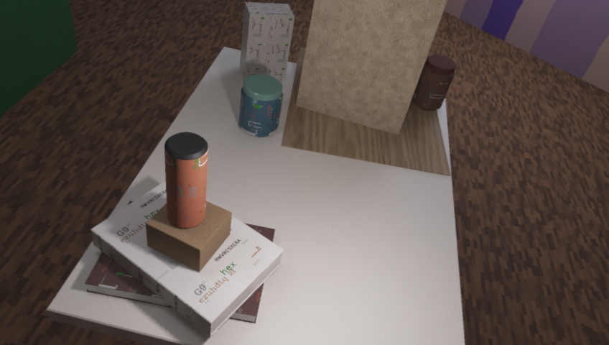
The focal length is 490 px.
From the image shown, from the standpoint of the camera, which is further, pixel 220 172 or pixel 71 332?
pixel 71 332

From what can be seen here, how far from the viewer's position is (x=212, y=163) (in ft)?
3.096

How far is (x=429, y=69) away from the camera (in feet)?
3.765

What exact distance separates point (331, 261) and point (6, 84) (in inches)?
68.08

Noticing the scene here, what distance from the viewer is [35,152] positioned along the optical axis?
1.834 m

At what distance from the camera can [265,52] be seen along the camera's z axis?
114.2 centimetres

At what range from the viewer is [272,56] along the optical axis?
1153mm

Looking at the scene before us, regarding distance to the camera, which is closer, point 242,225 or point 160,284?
point 160,284

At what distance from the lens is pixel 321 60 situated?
104.2cm

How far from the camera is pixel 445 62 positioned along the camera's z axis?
45.35 inches

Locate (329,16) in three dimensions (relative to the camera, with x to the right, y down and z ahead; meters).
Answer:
(0.049, -0.311, 0.978)

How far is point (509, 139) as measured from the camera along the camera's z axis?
2424 millimetres

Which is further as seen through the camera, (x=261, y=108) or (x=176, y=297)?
(x=261, y=108)

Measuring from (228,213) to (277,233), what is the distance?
0.148 metres

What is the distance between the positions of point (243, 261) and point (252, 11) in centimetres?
60.7

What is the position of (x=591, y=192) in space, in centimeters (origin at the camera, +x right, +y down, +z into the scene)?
(129.3, 8.9, 220.6)

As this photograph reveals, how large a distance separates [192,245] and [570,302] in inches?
60.89
